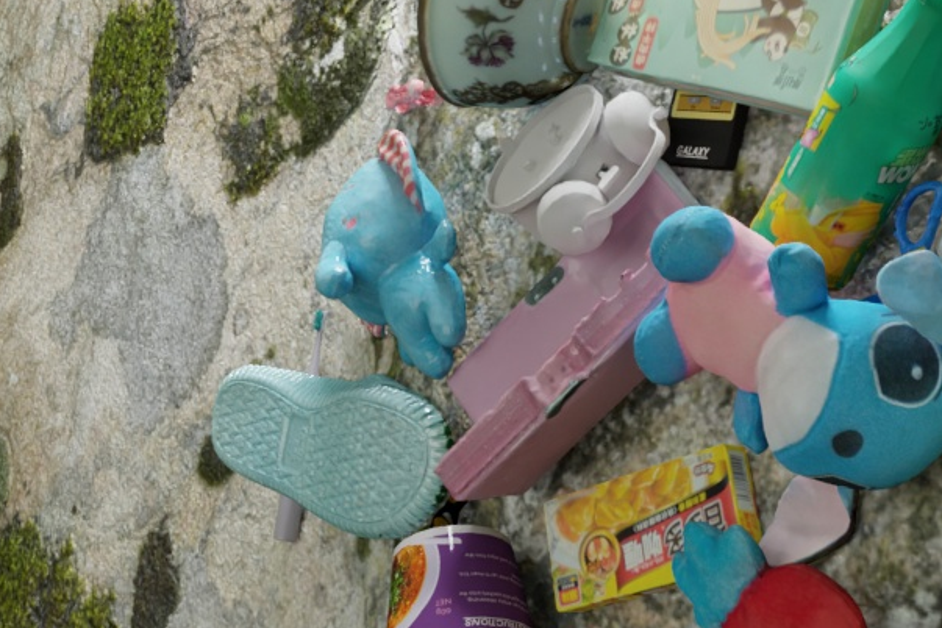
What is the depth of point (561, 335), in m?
0.88
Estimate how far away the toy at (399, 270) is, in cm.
105.4
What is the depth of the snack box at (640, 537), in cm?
91.2
